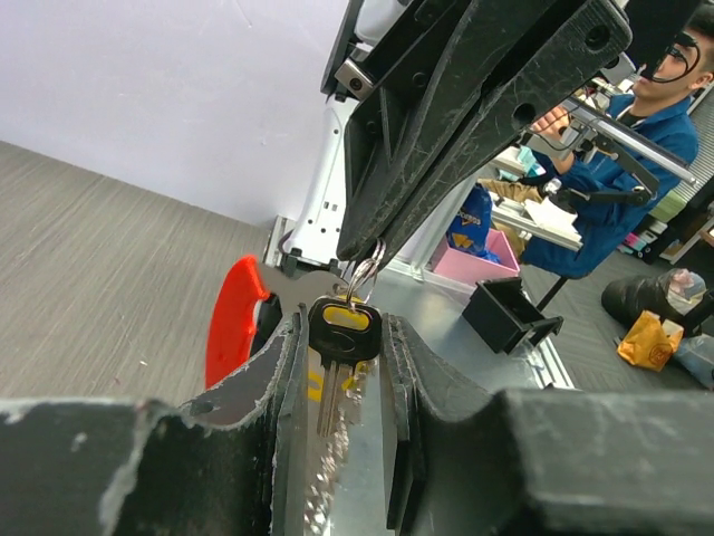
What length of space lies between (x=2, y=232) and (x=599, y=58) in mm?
687

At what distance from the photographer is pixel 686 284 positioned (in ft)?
9.073

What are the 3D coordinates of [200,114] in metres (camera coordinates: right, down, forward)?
(-0.259, -0.256, 0.715)

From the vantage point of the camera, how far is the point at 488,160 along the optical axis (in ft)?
0.527

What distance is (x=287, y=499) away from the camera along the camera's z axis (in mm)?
82

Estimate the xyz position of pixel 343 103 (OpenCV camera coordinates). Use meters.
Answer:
(-0.017, -0.189, 0.494)

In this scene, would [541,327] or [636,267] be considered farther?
[636,267]

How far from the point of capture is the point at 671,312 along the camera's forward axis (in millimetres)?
2781

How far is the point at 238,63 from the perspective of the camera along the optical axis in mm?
672

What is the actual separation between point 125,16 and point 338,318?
0.710m

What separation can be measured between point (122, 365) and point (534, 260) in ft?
4.519

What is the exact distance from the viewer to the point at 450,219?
0.839 metres

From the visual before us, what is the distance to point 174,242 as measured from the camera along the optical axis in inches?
26.86

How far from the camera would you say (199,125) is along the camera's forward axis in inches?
28.58

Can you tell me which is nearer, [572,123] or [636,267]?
[572,123]

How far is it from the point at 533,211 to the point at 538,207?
6.0 centimetres

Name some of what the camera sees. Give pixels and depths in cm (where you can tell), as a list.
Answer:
- ring (365,268)
- key (340,333): 13.8 cm

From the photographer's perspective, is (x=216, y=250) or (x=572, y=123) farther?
(x=572, y=123)
